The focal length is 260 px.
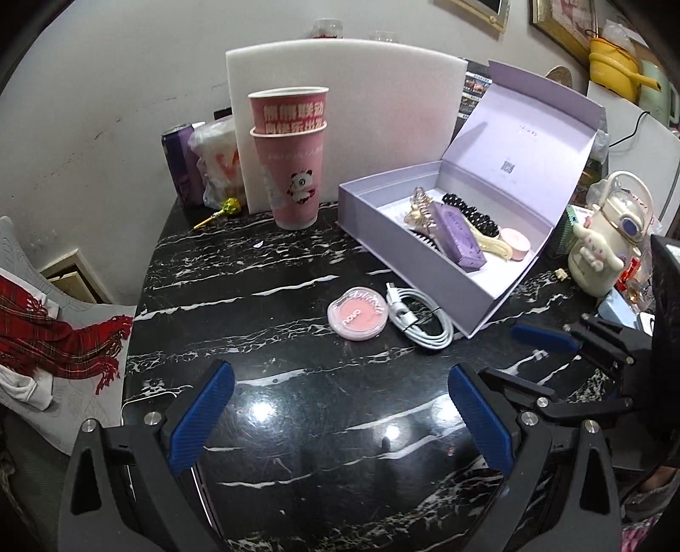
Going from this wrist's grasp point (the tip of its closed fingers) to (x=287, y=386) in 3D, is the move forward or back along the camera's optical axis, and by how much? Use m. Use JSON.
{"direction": "forward", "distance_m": 0.068}

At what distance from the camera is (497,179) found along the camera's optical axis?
32.6 cm

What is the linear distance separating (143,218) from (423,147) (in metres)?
0.66

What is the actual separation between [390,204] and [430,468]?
34.5cm

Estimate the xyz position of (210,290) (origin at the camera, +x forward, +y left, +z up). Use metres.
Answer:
(0.266, 0.143, -0.003)

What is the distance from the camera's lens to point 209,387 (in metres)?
0.09

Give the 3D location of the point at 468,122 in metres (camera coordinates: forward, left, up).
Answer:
(0.355, -0.232, 0.294)

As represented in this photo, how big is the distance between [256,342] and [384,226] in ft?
0.57

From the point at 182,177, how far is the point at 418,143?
1.250 ft

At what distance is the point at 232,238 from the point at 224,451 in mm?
262

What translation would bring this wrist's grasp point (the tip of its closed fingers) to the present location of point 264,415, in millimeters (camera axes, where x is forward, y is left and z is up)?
(50, 58, -65)

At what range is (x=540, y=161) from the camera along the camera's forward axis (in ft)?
0.91

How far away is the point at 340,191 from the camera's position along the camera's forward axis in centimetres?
30.5

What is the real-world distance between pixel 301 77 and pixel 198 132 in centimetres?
16.1

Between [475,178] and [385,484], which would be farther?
[475,178]

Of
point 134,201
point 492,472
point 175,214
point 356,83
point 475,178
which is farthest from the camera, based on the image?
point 134,201

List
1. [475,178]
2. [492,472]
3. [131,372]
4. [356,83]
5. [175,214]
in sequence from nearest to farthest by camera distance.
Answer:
[492,472] → [131,372] → [356,83] → [475,178] → [175,214]

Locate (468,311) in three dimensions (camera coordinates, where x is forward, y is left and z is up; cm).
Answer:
(21.8, -11.9, -2.2)

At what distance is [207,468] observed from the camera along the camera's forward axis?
0.479ft

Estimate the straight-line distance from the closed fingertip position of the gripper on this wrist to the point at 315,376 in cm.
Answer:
8.6

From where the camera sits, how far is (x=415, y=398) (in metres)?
0.19

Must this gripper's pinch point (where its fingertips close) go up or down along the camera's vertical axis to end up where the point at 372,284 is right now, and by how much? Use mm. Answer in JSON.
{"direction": "up", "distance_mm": 38}

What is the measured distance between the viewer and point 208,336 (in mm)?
226

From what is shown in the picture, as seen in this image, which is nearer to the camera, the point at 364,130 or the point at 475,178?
the point at 364,130

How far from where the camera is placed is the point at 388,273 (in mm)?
285

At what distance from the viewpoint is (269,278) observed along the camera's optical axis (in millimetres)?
278

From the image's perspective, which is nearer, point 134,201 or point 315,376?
point 315,376
